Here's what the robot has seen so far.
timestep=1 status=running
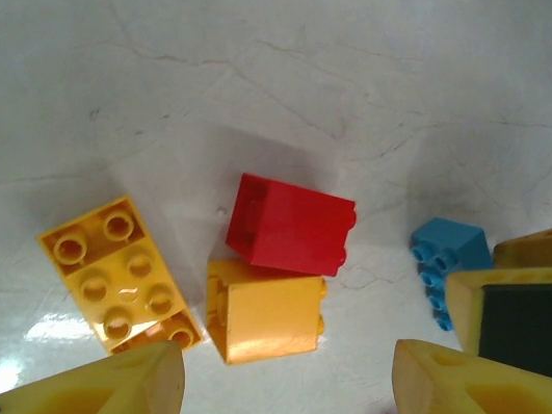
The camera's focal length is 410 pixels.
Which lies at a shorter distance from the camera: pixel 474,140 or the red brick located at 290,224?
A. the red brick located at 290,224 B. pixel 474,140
A. the red brick located at 290,224
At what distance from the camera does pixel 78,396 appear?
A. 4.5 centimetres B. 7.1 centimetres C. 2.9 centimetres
B. 7.1 centimetres
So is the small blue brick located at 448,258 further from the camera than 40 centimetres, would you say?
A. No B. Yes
A. No
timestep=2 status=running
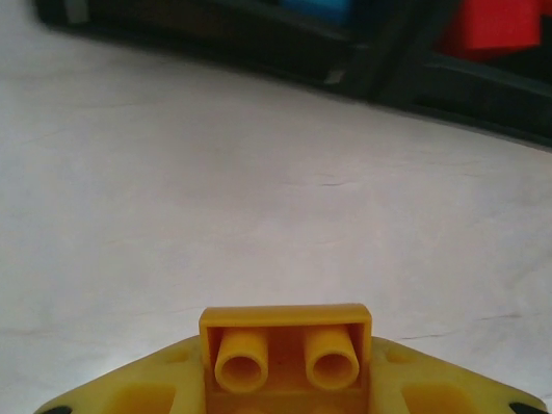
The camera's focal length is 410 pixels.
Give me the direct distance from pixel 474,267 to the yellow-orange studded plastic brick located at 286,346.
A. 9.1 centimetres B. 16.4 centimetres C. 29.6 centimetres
B. 16.4 centimetres
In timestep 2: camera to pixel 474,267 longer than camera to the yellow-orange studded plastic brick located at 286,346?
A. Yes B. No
A. Yes
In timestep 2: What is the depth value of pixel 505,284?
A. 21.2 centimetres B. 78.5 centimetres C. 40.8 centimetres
A. 21.2 centimetres
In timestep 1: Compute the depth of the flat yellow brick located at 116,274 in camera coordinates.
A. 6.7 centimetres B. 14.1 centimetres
B. 14.1 centimetres
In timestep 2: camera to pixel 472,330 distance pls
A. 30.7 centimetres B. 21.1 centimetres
B. 21.1 centimetres
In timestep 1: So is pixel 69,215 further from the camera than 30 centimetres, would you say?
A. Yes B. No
B. No
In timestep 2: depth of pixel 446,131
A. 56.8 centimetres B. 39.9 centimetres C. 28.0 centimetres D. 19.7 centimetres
D. 19.7 centimetres
